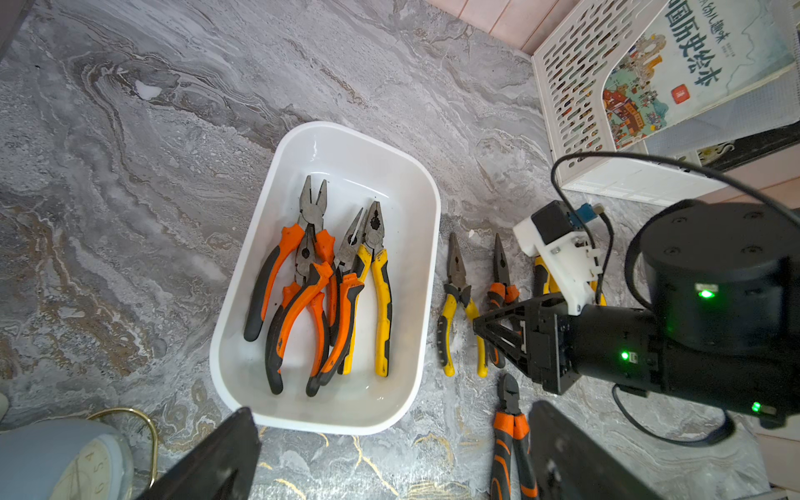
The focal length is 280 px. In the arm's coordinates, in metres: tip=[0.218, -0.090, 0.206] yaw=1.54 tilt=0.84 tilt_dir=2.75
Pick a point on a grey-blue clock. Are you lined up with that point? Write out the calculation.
Grey-blue clock: pixel (65, 459)
Spot straight below the gripper: (323, 374)
Offset right in the picture ≈ -0.140 m
Offset up in the picture ≈ -0.032 m
Picture right, in the arm's axes = (cos(yaw), sin(yaw)) = (cos(1.54), sin(1.54)) = (0.031, 1.000)
Picture up, in the arm's axes = (-sin(yaw), cos(yaw)) = (-1.000, 0.031)
Move = offset right × picture right + offset up × picture up = -0.140 × (0.031, 1.000) + (-0.032) × (-1.000, 0.031) = (0.028, -0.141) m
New position = tip + move = (0.218, -0.090) + (0.028, -0.141) = (0.246, -0.231) m
Distance to move = √(0.028² + (-0.141)²) = 0.144 m
Lined up (within 0.02 m)? 0.144 ≥ 0.02, so no
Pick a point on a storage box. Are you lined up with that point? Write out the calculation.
Storage box: pixel (344, 133)
Spot straight below the gripper: (323, 374)
Offset right in the picture ≈ 0.000 m
Offset up in the picture ≈ 0.207 m
Picture right, in the arm's axes = (cos(yaw), sin(yaw)) = (cos(1.54), sin(1.54)) = (0.031, 1.000)
Picture up, in the arm's axes = (-sin(yaw), cos(yaw)) = (-1.000, 0.031)
Move = offset right × picture right + offset up × picture up = 0.000 × (0.031, 1.000) + 0.207 × (-1.000, 0.031) = (-0.207, 0.006) m
New position = tip + move = (0.218, -0.090) + (-0.207, 0.006) = (0.011, -0.084) m
Distance to move = √((-0.207)² + 0.006²) = 0.207 m
Lined up (within 0.02 m)? 0.207 ≥ 0.02, so no
